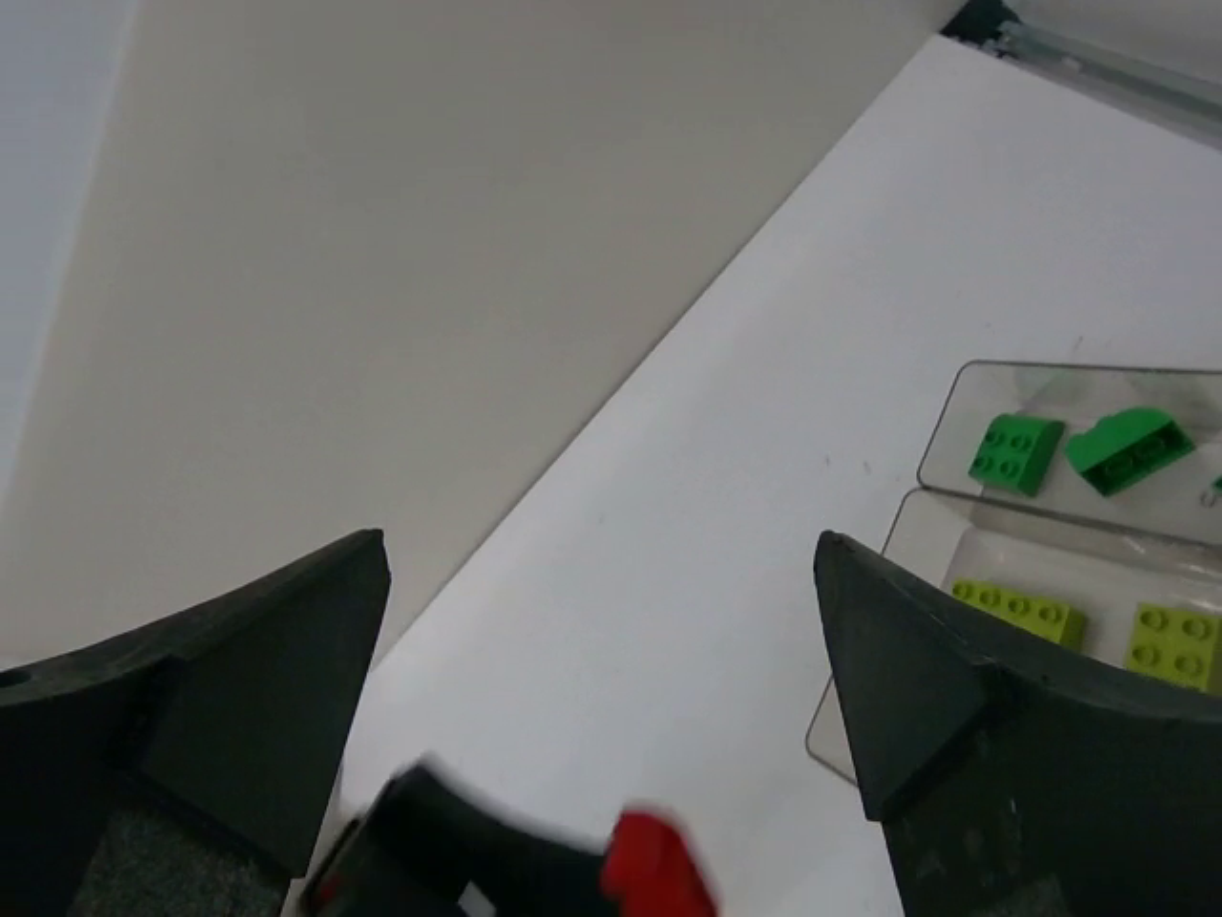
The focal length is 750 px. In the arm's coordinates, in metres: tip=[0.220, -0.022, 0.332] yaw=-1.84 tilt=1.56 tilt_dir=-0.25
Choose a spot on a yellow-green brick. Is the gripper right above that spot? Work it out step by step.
Yellow-green brick: pixel (1041, 616)
Going straight down, the gripper lands at: (1211, 810)
Offset right in the picture ~ -0.028 m
Offset up in the picture ~ 0.091 m
Picture right, in the arm's axes = (cos(yaw), sin(yaw)) = (cos(-1.84), sin(-1.84)) = (-0.266, -0.964)
Picture up, in the arm's axes = (-sin(yaw), cos(yaw)) = (0.964, -0.266)
Move = offset right * picture right + offset up * picture up = -0.028 * (-0.266, -0.964) + 0.091 * (0.964, -0.266) = (0.095, 0.003) m
New position = tip + move = (0.220, -0.022) + (0.095, 0.003) = (0.315, -0.019) m
Distance to move = sqrt(0.095**2 + 0.003**2) = 0.095 m
Lined up (within 0.02 m)? 0.095 >= 0.02, so no
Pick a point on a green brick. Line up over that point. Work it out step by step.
Green brick: pixel (1016, 449)
Going straight down, the gripper lands at: (1211, 810)
Offset right in the picture ~ -0.009 m
Offset up in the picture ~ 0.185 m
Picture right, in the arm's axes = (cos(yaw), sin(yaw)) = (cos(-1.84), sin(-1.84)) = (-0.266, -0.964)
Picture up, in the arm's axes = (-sin(yaw), cos(yaw)) = (0.964, -0.266)
Move = offset right * picture right + offset up * picture up = -0.009 * (-0.266, -0.964) + 0.185 * (0.964, -0.266) = (0.181, -0.041) m
New position = tip + move = (0.220, -0.022) + (0.181, -0.041) = (0.401, -0.063) m
Distance to move = sqrt(0.181**2 + (-0.041)**2) = 0.186 m
Lined up before the move (within 0.02 m)? 0.186 >= 0.02, so no
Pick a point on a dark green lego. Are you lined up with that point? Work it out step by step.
Dark green lego: pixel (1131, 444)
Going straight down, the gripper lands at: (1211, 810)
Offset right in the picture ~ 0.042 m (measured in the arm's xy plane; from this camera angle, the point appears left of the landing spot)
Offset up in the picture ~ 0.156 m
Picture right, in the arm's axes = (cos(yaw), sin(yaw)) = (cos(-1.84), sin(-1.84)) = (-0.266, -0.964)
Picture up, in the arm's axes = (-sin(yaw), cos(yaw)) = (0.964, -0.266)
Move = offset right * picture right + offset up * picture up = 0.042 * (-0.266, -0.964) + 0.156 * (0.964, -0.266) = (0.139, -0.082) m
New position = tip + move = (0.220, -0.022) + (0.139, -0.082) = (0.359, -0.104) m
Distance to move = sqrt(0.139**2 + (-0.082)**2) = 0.161 m
Lined up (within 0.02 m)? 0.161 >= 0.02, so no
